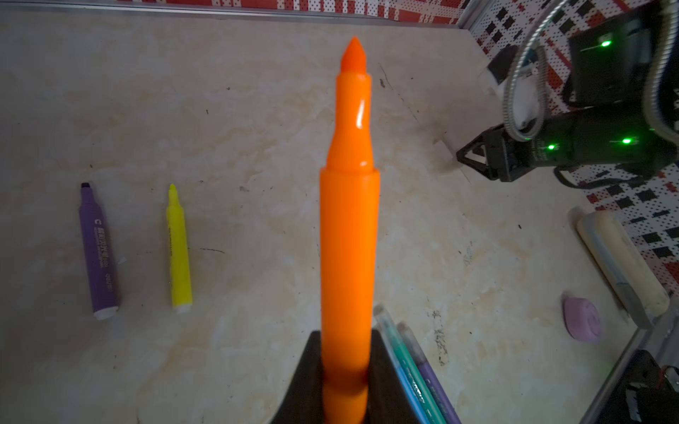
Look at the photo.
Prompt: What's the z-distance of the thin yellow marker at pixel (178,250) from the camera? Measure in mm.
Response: ~229 mm

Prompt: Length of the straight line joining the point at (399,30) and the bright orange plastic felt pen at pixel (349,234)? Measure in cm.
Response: ~61.2 cm

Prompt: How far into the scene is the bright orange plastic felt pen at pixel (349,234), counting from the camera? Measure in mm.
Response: ~61 mm

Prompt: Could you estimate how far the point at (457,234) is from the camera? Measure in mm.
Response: ~362 mm

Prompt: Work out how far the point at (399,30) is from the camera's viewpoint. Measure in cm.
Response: ~52.7 cm

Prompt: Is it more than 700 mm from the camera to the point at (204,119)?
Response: no

